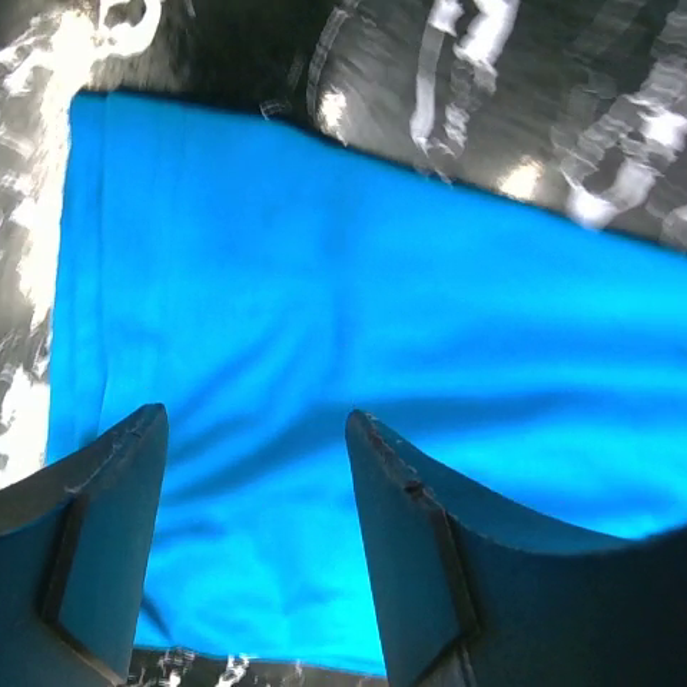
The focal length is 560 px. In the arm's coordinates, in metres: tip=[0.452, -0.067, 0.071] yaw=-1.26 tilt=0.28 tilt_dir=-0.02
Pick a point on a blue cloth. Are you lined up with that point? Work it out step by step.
Blue cloth: at (264, 279)
Where the gripper would land: (244, 316)
Gap right in the image ≈ 0.006 m
Gap up in the image ≈ 0.014 m
Image right, in the arm's axes = (cos(yaw), sin(yaw)) = (cos(-1.26), sin(-1.26)) = (0.306, -0.952)
Image up, in the arm's axes = (-sin(yaw), cos(yaw)) = (0.952, 0.306)
Move = gap right × image right + gap up × image up = 0.006 × (0.306, -0.952) + 0.014 × (0.952, 0.306) = (0.015, -0.001) m
Target = tip + move = (0.452, -0.067) + (0.015, -0.001) = (0.467, -0.068) m
Distance to move = √(0.015² + (-0.001)²) = 0.015 m
Lined up (within 0.02 m)? 0.015 < 0.02, so yes
